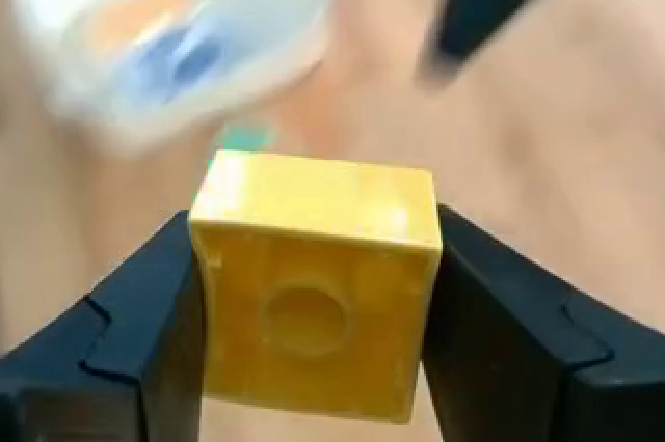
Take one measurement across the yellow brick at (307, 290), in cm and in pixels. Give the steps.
Physical size ≈ 3.5 cm
Endpoints: (293, 412), (324, 160)
Size in pixels = √((324 - 293)² + (412 - 160)²) = 254 px
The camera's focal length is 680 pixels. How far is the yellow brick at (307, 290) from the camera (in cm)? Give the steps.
Distance from the camera = focal length · physical size / size in pixels = 680 · 3.5 / 254 = 9.4 cm
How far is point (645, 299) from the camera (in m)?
0.424
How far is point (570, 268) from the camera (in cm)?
43.7
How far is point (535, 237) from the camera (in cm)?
44.8
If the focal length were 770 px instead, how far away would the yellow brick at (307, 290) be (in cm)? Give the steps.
Distance from the camera = focal length · physical size / size in pixels = 770 · 3.5 / 254 = 10.6 cm
